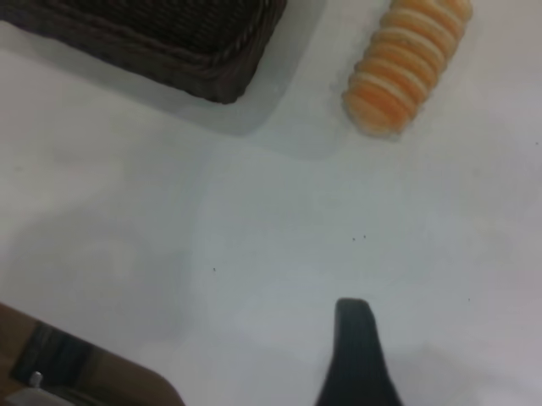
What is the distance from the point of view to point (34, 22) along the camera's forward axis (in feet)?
1.345

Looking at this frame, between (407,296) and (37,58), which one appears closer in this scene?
(407,296)

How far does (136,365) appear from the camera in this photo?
1.280 ft

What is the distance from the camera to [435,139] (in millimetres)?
420

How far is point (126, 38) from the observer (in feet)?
1.193

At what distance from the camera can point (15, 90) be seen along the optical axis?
1.511 ft

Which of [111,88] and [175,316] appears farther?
[111,88]

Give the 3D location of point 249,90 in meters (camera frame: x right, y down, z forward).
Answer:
(-0.015, -0.101, 0.444)

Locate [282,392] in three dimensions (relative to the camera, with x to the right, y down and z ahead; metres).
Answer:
(0.012, 0.135, 0.377)

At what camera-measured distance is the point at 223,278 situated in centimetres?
40.2

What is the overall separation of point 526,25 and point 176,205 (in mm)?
333

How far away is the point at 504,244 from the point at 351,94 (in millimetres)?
164

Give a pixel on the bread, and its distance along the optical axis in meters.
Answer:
[406,64], 0.394 meters

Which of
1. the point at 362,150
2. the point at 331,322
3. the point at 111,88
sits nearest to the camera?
the point at 331,322

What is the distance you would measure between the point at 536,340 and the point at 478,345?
0.042 metres

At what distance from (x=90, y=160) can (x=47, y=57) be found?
0.363ft

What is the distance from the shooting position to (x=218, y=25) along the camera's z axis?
0.458m

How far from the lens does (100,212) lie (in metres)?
0.424
